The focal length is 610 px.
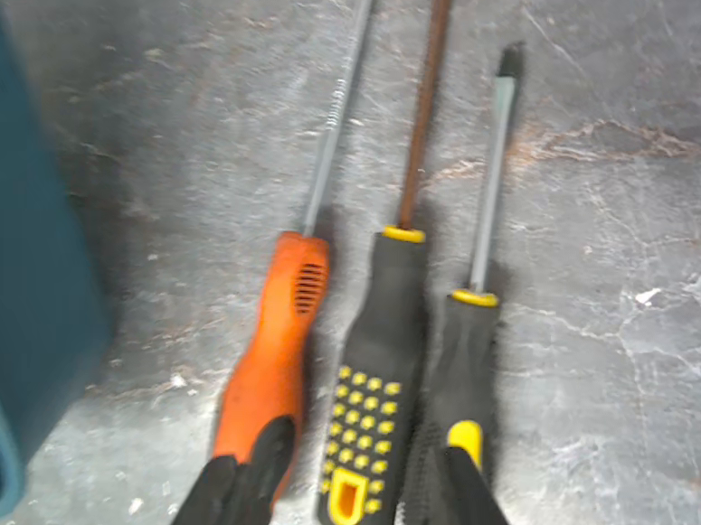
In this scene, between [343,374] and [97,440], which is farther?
[97,440]

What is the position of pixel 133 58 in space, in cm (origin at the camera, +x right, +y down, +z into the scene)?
(-9.4, -8.2, 24.8)

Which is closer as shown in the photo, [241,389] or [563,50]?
[563,50]

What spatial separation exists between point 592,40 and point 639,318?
0.079 meters

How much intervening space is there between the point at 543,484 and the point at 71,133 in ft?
0.748

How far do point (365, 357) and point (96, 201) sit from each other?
5.67 inches

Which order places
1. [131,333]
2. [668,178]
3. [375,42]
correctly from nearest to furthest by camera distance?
[668,178]
[375,42]
[131,333]

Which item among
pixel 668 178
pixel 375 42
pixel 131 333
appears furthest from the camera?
pixel 131 333

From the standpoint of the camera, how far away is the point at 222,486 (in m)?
0.095

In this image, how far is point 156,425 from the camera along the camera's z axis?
0.856ft

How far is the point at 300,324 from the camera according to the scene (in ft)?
0.695

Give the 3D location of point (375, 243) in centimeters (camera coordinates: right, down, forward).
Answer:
(0.8, -0.7, 19.9)

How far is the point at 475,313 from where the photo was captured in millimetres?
190

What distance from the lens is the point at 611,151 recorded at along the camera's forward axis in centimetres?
18.3

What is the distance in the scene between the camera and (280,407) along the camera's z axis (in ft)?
0.694

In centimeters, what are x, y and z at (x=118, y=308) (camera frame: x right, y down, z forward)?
(-10.0, 1.7, 26.3)

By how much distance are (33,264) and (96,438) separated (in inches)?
4.34

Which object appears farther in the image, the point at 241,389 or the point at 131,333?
the point at 131,333

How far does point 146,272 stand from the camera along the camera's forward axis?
25.6 cm

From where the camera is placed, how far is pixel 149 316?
0.843ft

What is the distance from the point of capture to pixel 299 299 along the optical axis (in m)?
0.210

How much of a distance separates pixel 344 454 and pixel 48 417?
0.314 ft

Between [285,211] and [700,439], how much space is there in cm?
14.6
